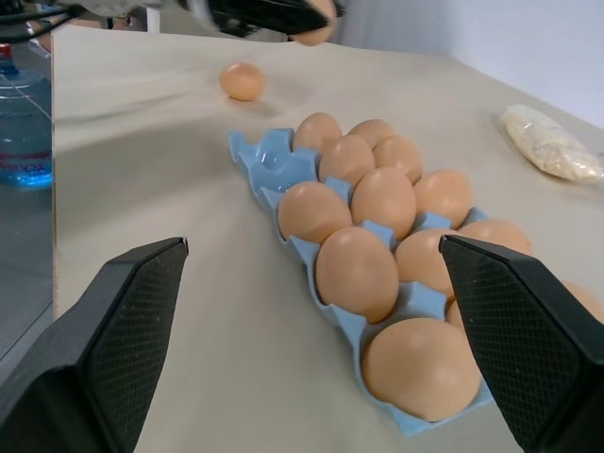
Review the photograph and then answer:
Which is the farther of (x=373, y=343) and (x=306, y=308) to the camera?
(x=306, y=308)

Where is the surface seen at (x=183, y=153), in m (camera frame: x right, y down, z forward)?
(-0.096, -0.060, 0.314)

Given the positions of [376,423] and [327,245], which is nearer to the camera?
[376,423]

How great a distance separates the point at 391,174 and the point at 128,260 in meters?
0.201

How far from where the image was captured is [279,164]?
29.4cm

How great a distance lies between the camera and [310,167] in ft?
0.906

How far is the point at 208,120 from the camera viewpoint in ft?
1.225

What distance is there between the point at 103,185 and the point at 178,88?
20.8cm

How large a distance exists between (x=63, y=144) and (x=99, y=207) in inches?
3.42

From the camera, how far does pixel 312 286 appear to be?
19.6 centimetres

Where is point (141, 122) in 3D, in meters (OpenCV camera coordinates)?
(-0.145, -0.094, 0.342)

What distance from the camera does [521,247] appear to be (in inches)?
8.64

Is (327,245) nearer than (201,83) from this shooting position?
Yes

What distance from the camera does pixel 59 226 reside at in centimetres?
22.0

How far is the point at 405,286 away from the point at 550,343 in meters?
0.139

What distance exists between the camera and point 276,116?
416mm

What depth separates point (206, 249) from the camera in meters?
0.229
